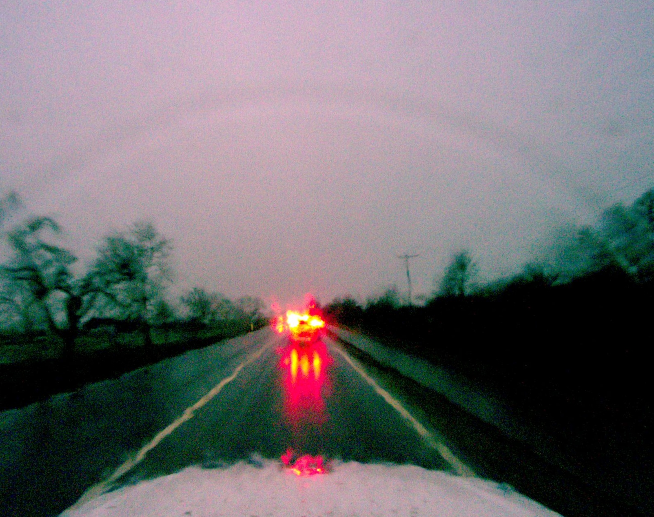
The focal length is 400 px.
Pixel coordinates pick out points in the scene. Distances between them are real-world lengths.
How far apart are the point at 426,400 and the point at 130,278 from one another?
77.7 ft

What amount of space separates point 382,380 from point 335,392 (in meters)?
2.18

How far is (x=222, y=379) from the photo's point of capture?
8.76m

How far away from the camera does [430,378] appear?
10366 millimetres

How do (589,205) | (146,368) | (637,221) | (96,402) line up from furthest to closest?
(637,221) > (146,368) > (589,205) > (96,402)

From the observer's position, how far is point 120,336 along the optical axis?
19.0m

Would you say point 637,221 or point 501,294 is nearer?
point 501,294

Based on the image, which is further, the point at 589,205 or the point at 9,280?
the point at 9,280

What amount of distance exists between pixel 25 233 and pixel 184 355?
14.8m

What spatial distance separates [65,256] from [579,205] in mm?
23847

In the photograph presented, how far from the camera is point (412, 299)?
25.9m

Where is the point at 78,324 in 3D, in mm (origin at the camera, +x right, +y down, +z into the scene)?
(-15766, 4060, 23457)

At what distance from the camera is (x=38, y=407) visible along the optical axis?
7.07m

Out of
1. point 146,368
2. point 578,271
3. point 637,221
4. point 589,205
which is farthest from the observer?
point 637,221

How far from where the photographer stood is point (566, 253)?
9891 mm

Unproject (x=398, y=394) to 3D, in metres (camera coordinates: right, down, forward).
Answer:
(1.35, 2.60, 7.45)

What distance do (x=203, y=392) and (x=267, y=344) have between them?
12.4m

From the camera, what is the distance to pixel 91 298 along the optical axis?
79.6 ft

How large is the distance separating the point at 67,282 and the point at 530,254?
24.2m

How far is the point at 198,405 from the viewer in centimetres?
641

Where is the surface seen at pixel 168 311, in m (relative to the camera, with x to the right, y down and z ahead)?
(-15.48, 5.11, 36.85)

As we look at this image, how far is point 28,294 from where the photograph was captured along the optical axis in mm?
22283

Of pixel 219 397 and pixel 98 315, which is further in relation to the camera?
pixel 98 315
